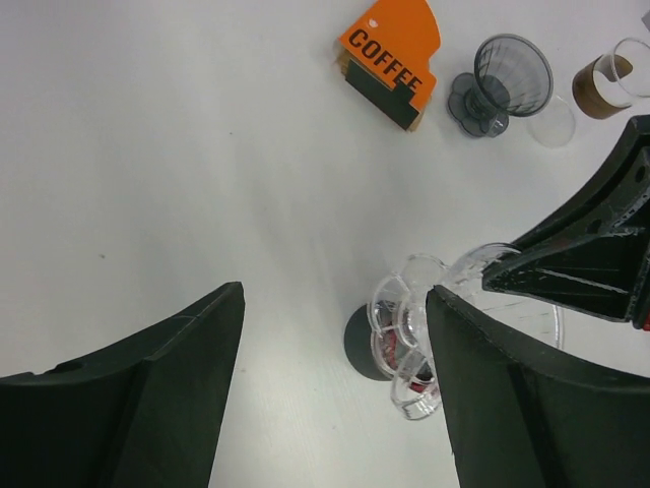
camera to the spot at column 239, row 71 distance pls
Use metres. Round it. 0.48m
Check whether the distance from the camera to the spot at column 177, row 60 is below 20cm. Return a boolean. false
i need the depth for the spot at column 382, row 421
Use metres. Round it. 0.45m
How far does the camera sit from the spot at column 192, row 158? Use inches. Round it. 18in
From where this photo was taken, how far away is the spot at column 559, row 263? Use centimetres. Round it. 23cm
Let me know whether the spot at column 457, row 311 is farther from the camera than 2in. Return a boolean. true
